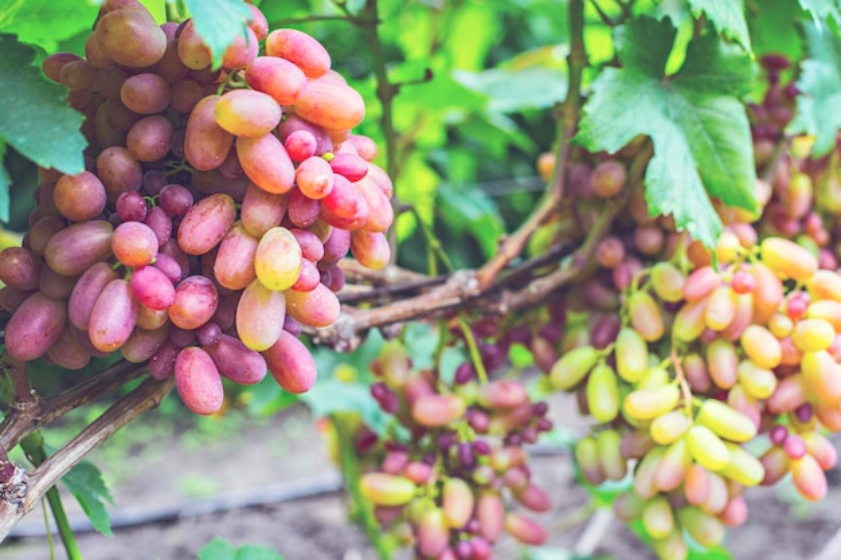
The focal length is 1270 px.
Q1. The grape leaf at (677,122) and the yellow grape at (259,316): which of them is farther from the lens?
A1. grape leaf

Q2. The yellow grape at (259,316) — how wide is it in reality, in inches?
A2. 0.7

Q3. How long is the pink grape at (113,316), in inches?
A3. 1.1

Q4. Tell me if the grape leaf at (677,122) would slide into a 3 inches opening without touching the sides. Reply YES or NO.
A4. NO.

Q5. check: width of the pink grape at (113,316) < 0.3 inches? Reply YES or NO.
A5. NO.

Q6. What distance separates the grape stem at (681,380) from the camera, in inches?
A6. 26.9

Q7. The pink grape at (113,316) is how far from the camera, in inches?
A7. 19.2

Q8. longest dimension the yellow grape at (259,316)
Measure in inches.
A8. 1.1

